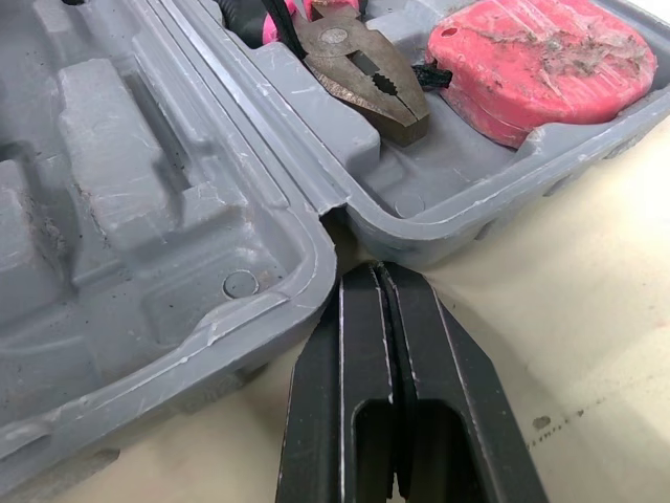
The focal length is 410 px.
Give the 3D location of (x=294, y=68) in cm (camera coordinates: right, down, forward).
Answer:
(-1.2, -5.2, 11.7)

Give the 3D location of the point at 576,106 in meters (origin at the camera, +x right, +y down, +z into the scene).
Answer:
(0.061, -0.037, 0.103)

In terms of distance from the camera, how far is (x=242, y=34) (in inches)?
5.14

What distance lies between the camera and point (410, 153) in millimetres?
110

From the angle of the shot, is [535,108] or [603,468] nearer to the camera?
[603,468]

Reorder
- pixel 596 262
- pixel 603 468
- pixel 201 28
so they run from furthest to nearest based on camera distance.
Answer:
pixel 201 28 > pixel 596 262 > pixel 603 468

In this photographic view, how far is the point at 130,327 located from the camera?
0.085 m

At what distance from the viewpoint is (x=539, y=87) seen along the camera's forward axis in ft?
0.352

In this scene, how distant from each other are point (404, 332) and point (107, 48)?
131mm

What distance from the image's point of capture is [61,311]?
0.086 m

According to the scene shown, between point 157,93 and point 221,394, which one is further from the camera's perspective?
point 157,93

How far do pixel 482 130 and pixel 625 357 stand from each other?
68mm

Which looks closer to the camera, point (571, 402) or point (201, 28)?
point (571, 402)

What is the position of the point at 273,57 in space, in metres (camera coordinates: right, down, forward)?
(-0.018, -0.057, 0.120)

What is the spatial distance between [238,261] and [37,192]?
55mm

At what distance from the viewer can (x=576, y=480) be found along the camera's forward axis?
78 mm

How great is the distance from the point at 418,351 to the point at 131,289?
62 millimetres

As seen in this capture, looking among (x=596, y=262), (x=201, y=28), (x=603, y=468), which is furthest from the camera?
(x=201, y=28)

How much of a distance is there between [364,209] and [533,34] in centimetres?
8.2

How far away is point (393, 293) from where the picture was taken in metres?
0.084

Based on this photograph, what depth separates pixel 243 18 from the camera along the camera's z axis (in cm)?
13.2

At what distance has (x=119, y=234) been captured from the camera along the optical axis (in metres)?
0.089

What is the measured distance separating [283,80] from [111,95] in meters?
0.048
